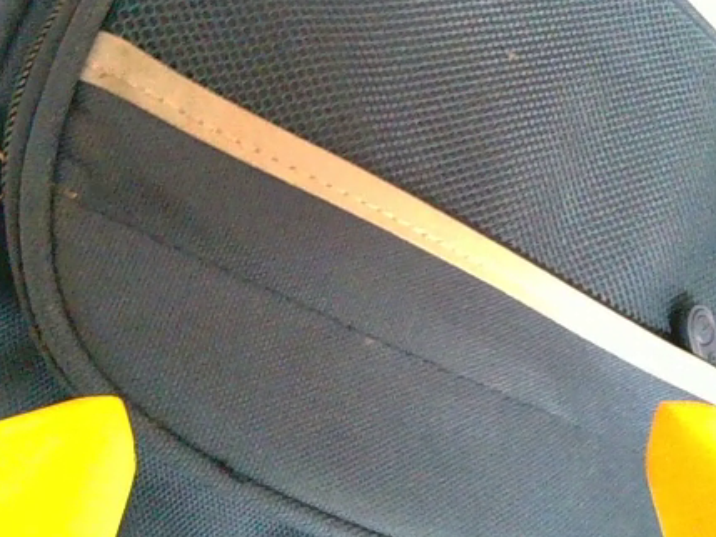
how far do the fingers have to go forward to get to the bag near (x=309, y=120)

0.05 m.

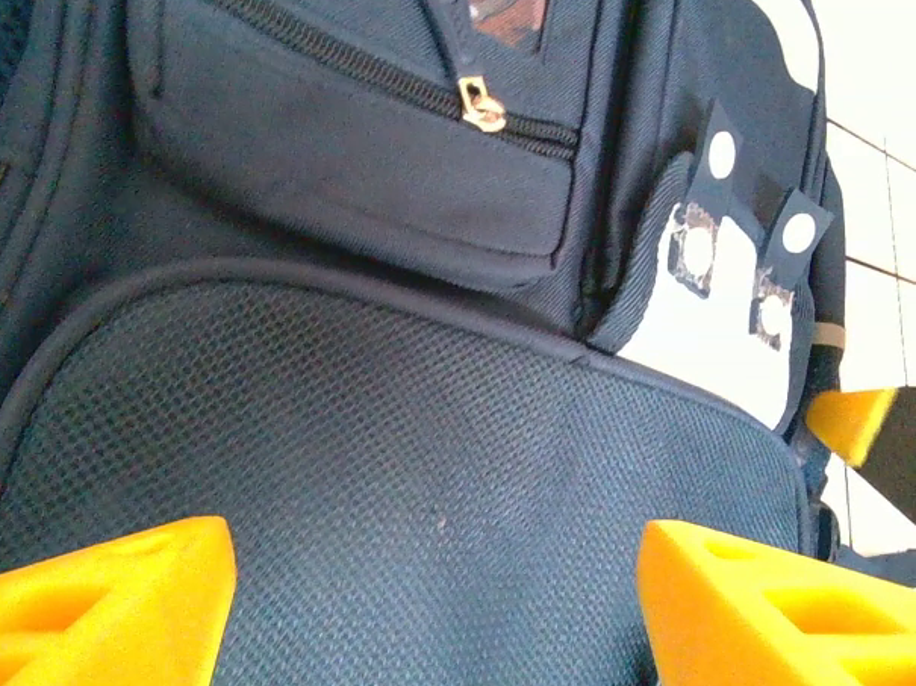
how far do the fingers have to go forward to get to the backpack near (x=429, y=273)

0.07 m.

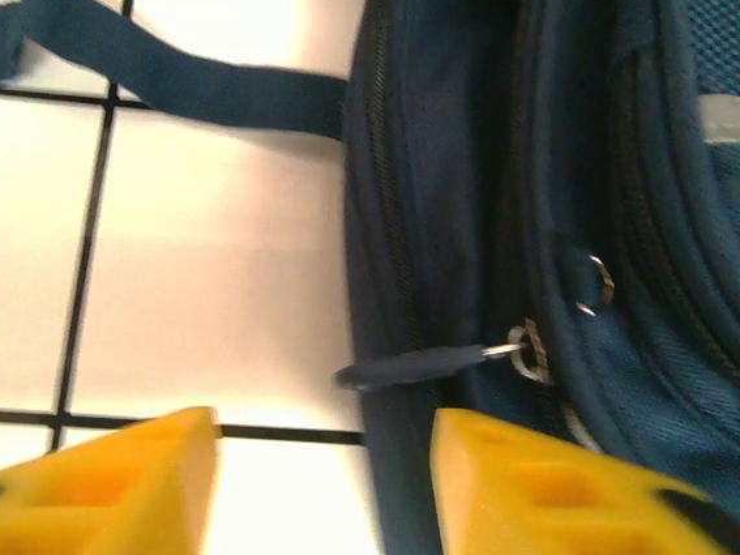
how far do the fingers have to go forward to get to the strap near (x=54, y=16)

0.11 m.

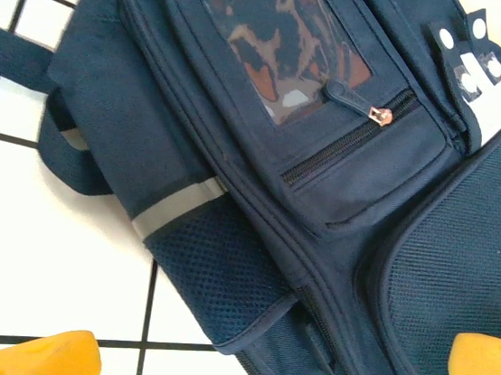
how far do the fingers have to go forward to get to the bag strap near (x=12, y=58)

0.14 m.

